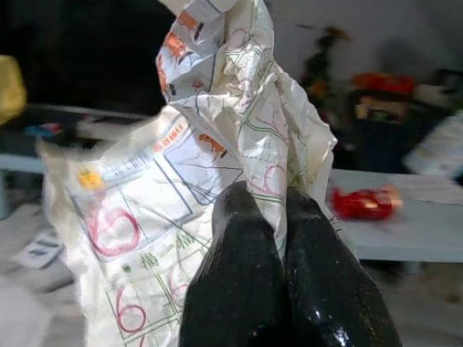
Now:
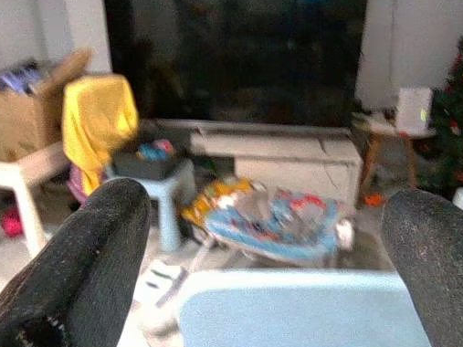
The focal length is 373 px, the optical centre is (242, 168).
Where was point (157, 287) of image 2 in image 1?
[42, 254]
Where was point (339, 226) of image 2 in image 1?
hidden
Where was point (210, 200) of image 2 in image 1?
hidden
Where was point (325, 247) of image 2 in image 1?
hidden
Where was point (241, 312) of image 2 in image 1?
hidden
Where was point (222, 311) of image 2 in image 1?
hidden
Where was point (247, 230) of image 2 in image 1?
hidden
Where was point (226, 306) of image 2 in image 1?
hidden
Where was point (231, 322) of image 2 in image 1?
hidden
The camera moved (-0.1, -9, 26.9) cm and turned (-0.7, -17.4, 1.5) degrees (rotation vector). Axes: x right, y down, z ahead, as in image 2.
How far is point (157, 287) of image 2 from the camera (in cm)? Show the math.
Match in image 1: (42, 254)
Lens distortion: small
With the camera's turn undone = (42, 254) rotated by (0.7, 17.4, -1.5) degrees = (173, 244)
Parallax in y = 244 - 287 = -43 px
Pixels from centre = 244 - 168 = 76 px
Depth = (focal length × move down - pixels from centre × move ahead) / parallax = (373 × (-9) - 76 × 26.9) / (-43) = (-3357 - 2044.4) / (-43) = -5401.4 / (-43) = 125.6 cm
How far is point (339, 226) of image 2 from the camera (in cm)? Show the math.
Match in image 1: hidden, so can't triangulate
Depth ≈ 104.7 cm
